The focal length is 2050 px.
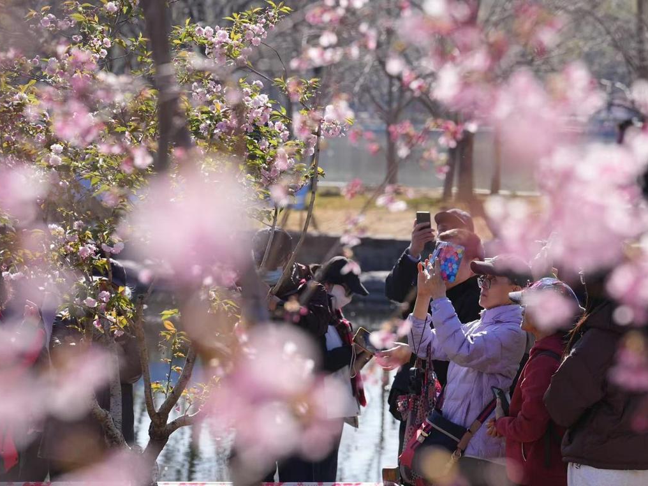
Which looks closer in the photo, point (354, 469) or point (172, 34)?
point (172, 34)

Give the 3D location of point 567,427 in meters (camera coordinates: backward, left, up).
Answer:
(-6.89, -0.82, -0.62)

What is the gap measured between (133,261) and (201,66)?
1256mm

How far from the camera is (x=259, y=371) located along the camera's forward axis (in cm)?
615

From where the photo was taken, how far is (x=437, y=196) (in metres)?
43.8

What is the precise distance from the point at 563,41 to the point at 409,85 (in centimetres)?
3145

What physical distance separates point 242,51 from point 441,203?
32.1m

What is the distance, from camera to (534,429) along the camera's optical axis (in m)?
7.02

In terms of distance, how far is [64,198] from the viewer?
7.60 meters

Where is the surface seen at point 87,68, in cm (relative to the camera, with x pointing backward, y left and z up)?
(-776, 90, 66)

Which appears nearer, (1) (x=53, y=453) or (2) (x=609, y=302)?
(2) (x=609, y=302)

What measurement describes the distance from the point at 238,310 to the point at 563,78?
1.39 metres

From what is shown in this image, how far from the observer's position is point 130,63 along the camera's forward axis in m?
8.52

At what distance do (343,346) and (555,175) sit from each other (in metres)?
3.54

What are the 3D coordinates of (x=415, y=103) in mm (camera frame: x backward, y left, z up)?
(-60965, -2725, 4149)

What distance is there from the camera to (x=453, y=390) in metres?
8.00

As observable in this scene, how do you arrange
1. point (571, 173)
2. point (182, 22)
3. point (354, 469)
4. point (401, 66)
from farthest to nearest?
point (182, 22) → point (354, 469) → point (401, 66) → point (571, 173)

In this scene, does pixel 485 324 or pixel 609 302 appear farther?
pixel 485 324

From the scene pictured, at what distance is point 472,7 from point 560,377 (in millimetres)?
1403

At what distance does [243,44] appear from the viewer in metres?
8.06

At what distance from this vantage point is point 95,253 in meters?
7.83

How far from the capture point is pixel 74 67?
7746mm

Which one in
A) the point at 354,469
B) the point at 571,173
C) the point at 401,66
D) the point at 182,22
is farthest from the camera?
the point at 182,22
